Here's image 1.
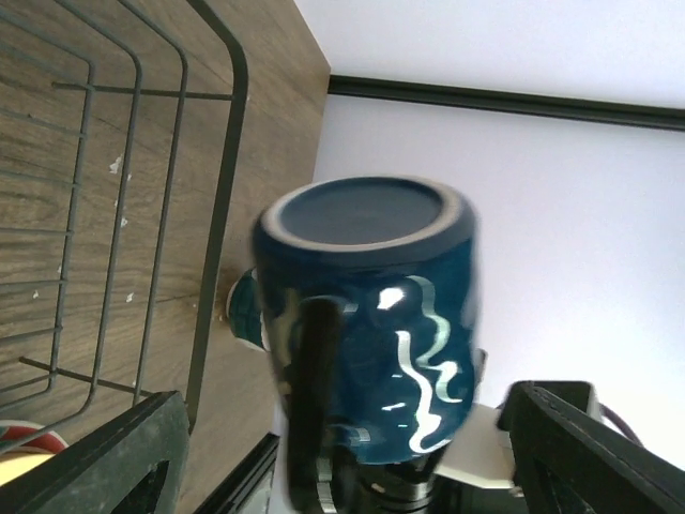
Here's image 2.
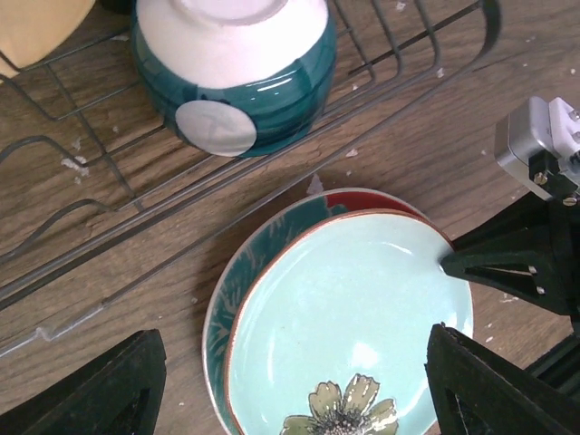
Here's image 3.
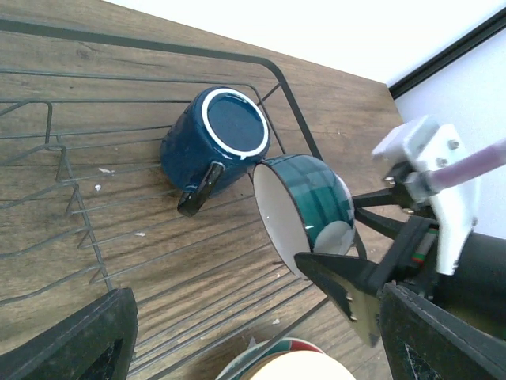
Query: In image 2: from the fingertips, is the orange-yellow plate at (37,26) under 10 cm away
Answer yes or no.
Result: no
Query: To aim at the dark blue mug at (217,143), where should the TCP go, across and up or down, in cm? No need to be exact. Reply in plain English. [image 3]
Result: You'd go 3 cm to the left and 0 cm up.
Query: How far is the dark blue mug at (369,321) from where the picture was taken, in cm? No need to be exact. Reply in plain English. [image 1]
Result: 12 cm from the camera.
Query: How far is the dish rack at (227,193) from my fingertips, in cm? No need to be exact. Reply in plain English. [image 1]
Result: roughly 19 cm
